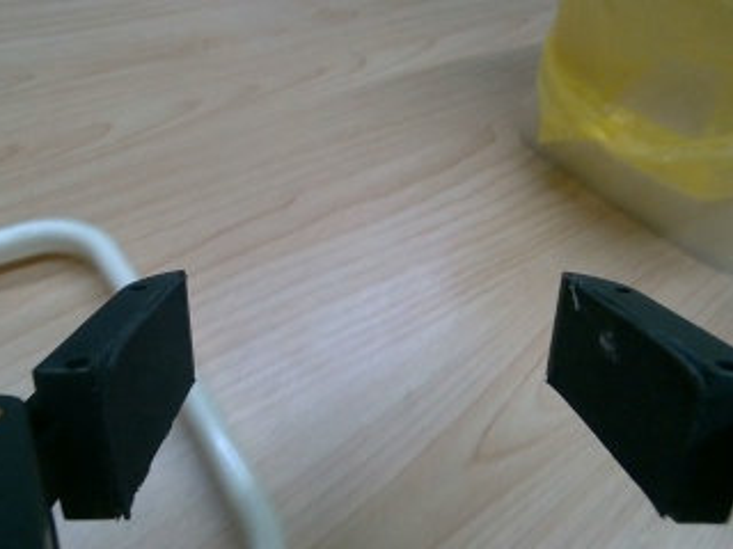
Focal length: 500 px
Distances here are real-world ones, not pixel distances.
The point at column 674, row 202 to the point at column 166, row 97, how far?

About 25.5 cm

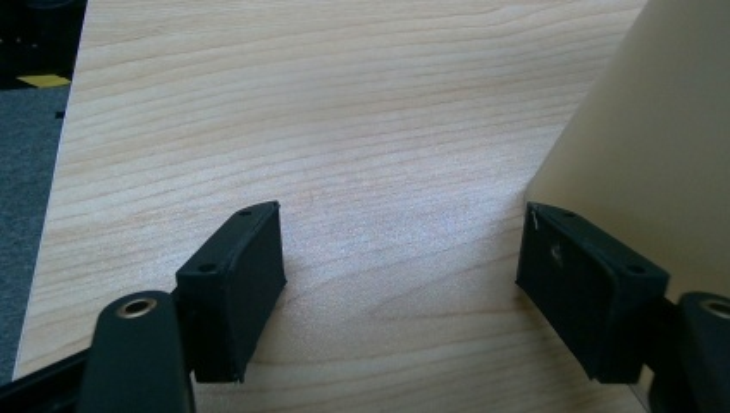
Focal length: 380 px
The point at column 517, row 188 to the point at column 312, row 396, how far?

About 9.0 cm

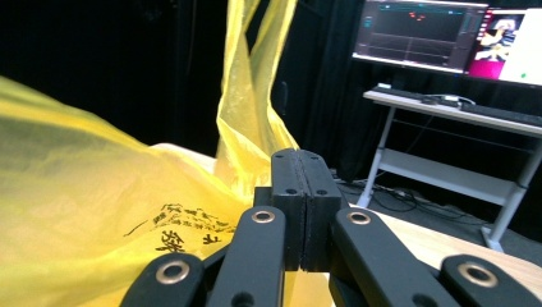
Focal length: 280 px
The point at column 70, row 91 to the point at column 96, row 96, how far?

About 10.3 cm

